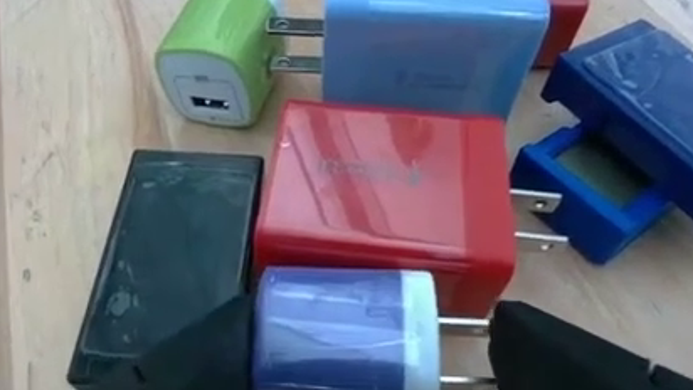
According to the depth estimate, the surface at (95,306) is 112 mm from the camera.
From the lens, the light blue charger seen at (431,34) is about 139 mm away.
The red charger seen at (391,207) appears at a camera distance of 122 mm.
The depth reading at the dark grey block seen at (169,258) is 120 mm.
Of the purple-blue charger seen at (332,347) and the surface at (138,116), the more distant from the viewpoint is the surface at (138,116).
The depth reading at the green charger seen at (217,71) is 148 mm.
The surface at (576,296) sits 140 mm from the camera.
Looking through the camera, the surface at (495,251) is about 116 mm away.
